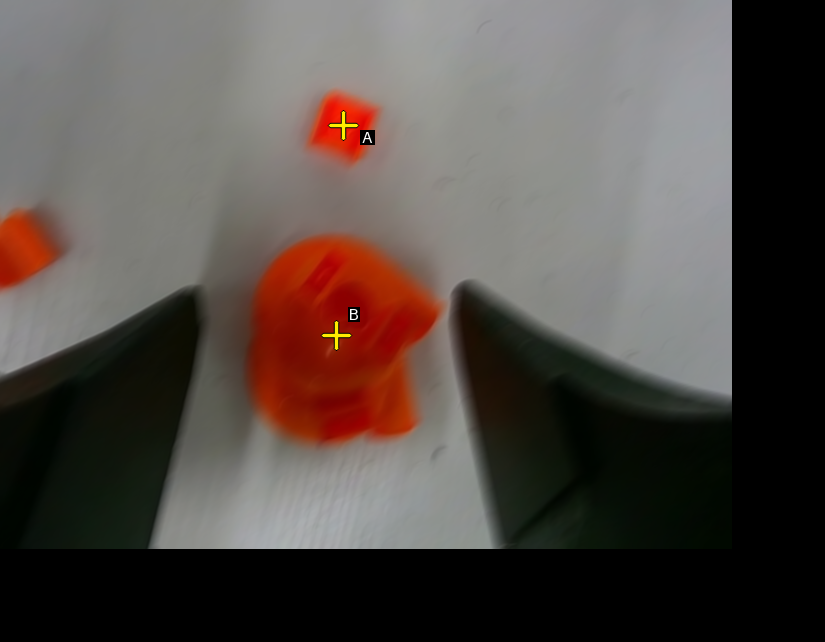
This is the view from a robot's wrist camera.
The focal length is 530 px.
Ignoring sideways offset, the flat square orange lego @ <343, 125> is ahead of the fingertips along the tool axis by 43 mm.
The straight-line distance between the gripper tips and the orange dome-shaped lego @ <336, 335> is 14 mm.
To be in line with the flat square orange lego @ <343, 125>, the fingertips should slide 5 mm right.
